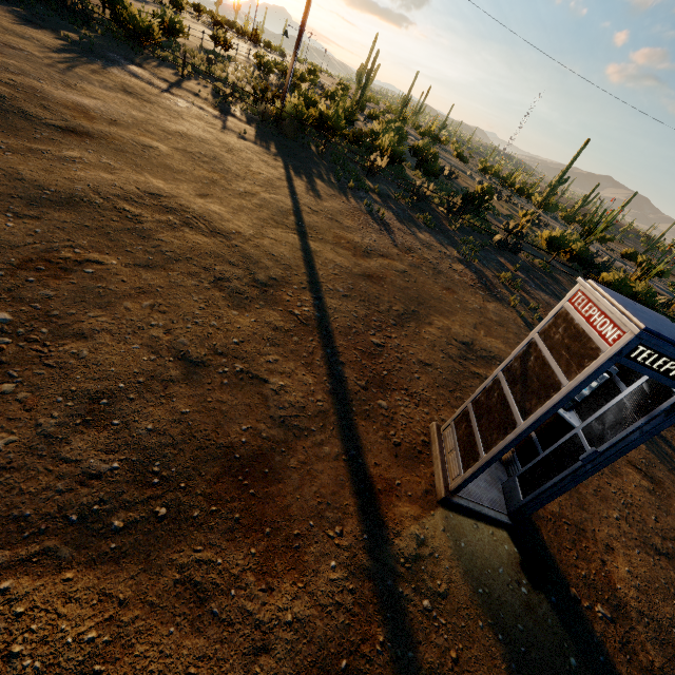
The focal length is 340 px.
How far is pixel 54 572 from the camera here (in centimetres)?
231

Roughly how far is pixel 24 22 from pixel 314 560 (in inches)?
750

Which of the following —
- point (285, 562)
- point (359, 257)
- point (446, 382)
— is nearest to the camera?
point (285, 562)

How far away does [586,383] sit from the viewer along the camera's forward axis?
9.46 feet

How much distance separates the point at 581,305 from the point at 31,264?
6252mm

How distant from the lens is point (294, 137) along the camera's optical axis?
51.5 ft

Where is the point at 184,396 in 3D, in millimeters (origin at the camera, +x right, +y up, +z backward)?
(-1681, -641, -3697)

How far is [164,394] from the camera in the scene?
360 cm

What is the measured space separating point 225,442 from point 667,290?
52.9 meters

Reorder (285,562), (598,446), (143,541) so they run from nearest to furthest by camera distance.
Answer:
(143,541), (285,562), (598,446)

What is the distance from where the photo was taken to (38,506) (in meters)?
2.52

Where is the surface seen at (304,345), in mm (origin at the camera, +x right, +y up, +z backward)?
(-510, -121, -5184)

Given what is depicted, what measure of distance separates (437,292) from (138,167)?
768cm

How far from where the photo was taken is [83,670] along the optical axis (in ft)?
6.66

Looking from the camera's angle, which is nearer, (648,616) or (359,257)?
(648,616)

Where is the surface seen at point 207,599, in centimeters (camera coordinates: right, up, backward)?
(-97, -195, -251)

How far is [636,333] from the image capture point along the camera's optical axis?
2566mm

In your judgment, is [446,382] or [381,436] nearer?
[381,436]

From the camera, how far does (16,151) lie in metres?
5.88

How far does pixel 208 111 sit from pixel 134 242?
1105 cm

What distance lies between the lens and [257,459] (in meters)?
3.52

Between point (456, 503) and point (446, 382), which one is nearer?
point (456, 503)

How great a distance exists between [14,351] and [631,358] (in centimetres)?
559
